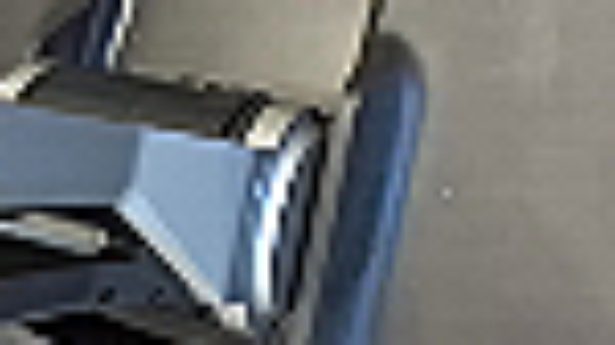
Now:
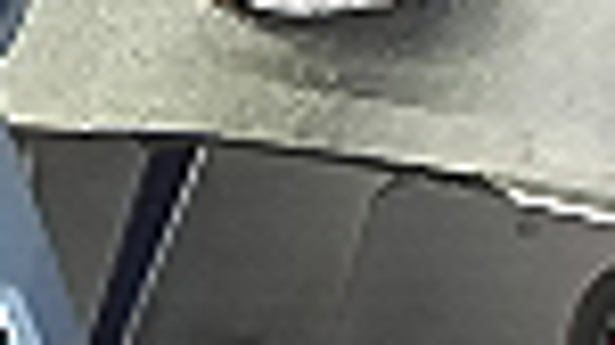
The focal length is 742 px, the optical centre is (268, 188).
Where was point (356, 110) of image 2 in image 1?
out of view
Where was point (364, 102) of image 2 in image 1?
out of view
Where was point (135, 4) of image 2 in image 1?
out of view
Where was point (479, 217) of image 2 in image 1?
out of view
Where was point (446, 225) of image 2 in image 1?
out of view
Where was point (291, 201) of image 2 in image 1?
out of view
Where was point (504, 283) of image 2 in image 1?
out of view
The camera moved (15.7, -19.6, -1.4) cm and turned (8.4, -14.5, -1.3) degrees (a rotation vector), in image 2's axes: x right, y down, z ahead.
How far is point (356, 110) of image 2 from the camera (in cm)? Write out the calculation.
Match in image 1: out of view, so can't triangulate
Estimated depth ≈ 76.0 cm
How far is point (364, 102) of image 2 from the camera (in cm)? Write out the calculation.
Match in image 1: out of view, so can't triangulate
Estimated depth ≈ 75.5 cm
